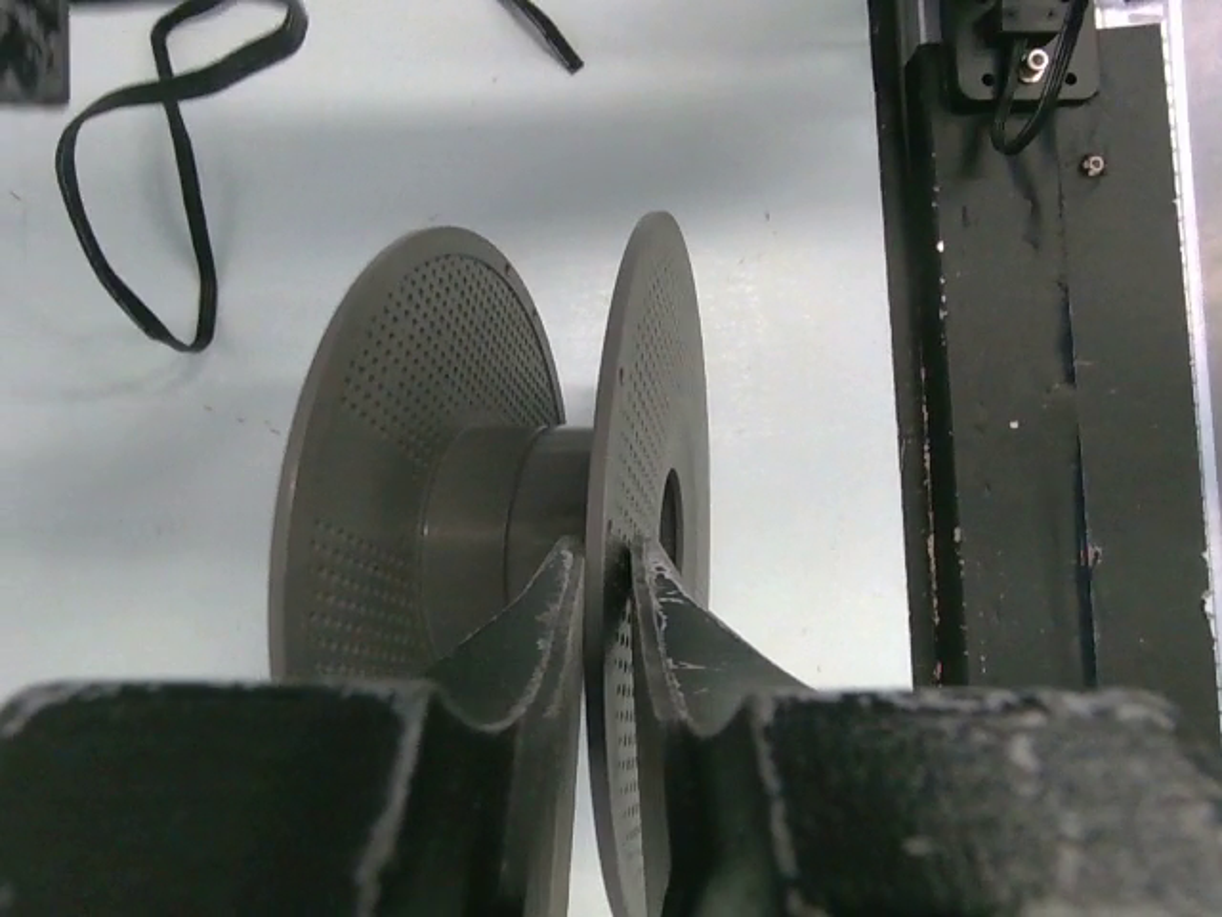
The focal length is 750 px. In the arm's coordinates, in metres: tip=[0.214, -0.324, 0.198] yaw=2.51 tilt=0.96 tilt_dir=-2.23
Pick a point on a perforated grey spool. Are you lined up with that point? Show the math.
Perforated grey spool: pixel (652, 411)
Spot straight below the gripper: (608, 553)
Offset right in the picture ≈ 0.011 m
Offset up in the picture ≈ 0.031 m
Picture right, in the arm's axes = (cos(yaw), sin(yaw)) = (cos(2.51), sin(2.51)) = (-0.807, 0.590)
Picture up, in the arm's axes = (-sin(yaw), cos(yaw)) = (-0.590, -0.807)
Move = offset right * picture right + offset up * picture up = 0.011 * (-0.807, 0.590) + 0.031 * (-0.590, -0.807) = (-0.027, -0.019) m
New position = tip + move = (0.214, -0.324) + (-0.027, -0.019) = (0.187, -0.343) m
Distance to move = sqrt((-0.027)^2 + (-0.019)^2) = 0.033 m
Lined up (within 0.02 m)? 0.033 >= 0.02, so no
